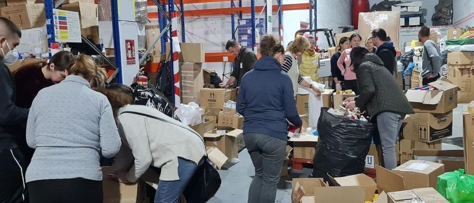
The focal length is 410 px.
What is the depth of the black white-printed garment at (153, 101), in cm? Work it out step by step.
Opposite edges: (130, 85), (180, 120)
Real size: about 41.0 cm
Size in the image = sqrt((180 - 130)^2 + (120 - 85)^2) = 61 px
Depth = focal length * real size / size in the image = 410 * 41.0 / 61 = 275.6 cm
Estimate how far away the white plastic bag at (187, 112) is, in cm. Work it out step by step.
Opposite edges: (174, 112), (203, 112)
Real size: about 30.1 cm
Size in the image = 203 - 174 = 29 px
Depth = focal length * real size / size in the image = 410 * 30.1 / 29 = 425.6 cm
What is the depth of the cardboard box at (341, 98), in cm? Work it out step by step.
Opposite edges: (333, 106), (353, 92)
Real size: about 31.1 cm
Size in the image = sqrt((353 - 333)^2 + (106 - 92)^2) = 24 px
Depth = focal length * real size / size in the image = 410 * 31.1 / 24 = 531.3 cm
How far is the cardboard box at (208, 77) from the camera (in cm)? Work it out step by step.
Opposite edges: (208, 69), (208, 85)
Real size: about 25.0 cm
Size in the image = 85 - 69 = 16 px
Depth = focal length * real size / size in the image = 410 * 25.0 / 16 = 640.6 cm
